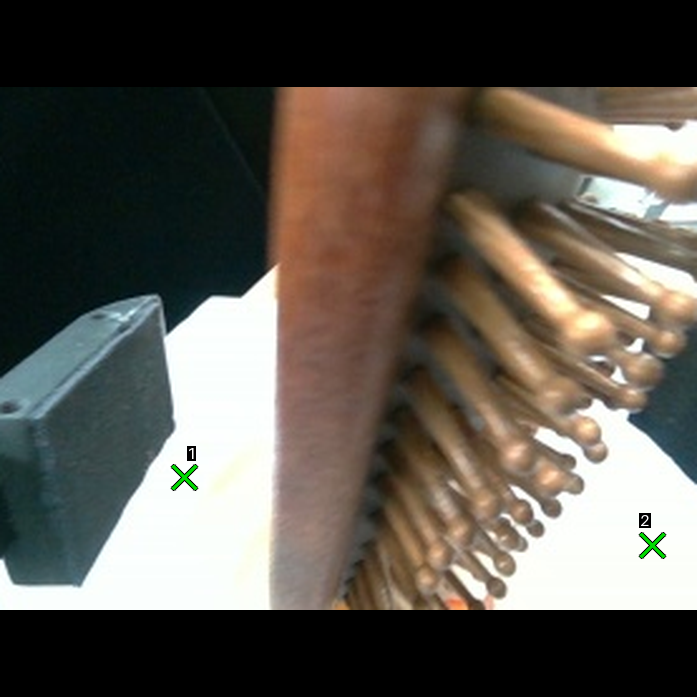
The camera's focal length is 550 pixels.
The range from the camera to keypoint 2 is 194 mm.
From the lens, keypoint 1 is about 343 mm away.
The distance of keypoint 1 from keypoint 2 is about 258 mm.
